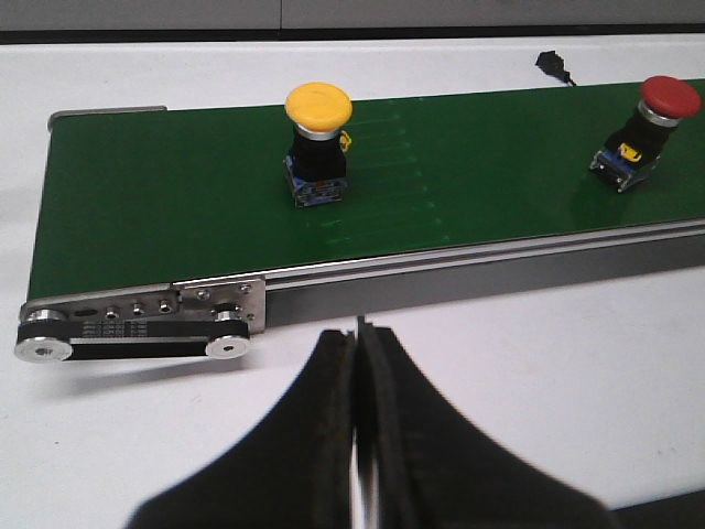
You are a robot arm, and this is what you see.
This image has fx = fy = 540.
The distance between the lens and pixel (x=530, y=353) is 38.7 centimeters.
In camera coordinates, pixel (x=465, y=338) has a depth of 38.9 centimeters.
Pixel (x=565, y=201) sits 38.4 centimeters from the camera.
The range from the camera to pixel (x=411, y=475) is 6.5 centimeters.
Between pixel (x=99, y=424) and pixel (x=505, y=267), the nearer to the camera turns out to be pixel (x=99, y=424).
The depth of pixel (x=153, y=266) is 31.7 centimeters.
